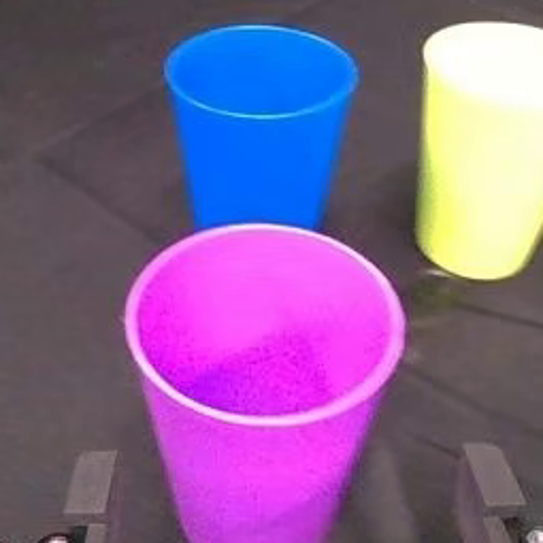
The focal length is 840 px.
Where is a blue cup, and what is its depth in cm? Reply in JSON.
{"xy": [260, 124], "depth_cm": 26.3}
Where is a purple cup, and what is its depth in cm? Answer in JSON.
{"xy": [265, 395], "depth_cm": 24.4}
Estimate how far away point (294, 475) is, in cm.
18.5
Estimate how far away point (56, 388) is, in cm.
27.9
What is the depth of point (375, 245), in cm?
34.0
